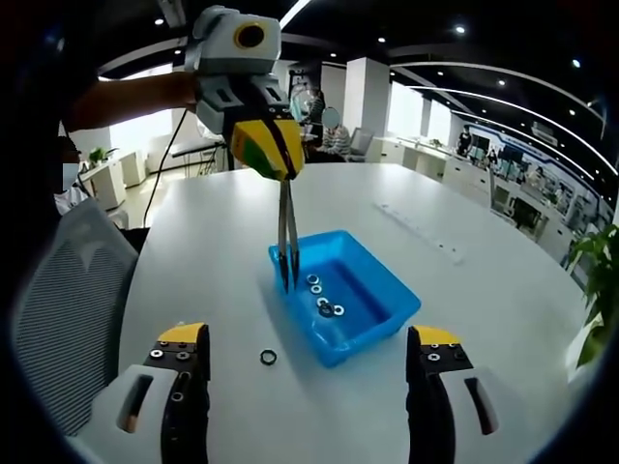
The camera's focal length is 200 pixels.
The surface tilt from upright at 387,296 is 9°.
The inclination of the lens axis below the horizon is 32°.
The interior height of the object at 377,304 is 51 millimeters.
